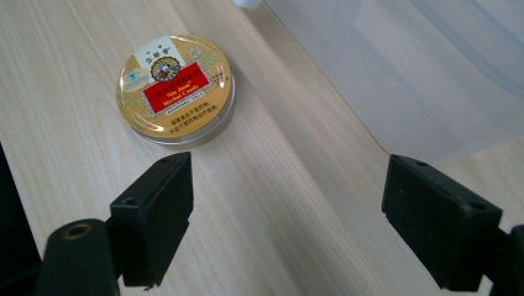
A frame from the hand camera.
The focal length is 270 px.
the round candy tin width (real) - 7 centimetres
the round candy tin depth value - 16 centimetres
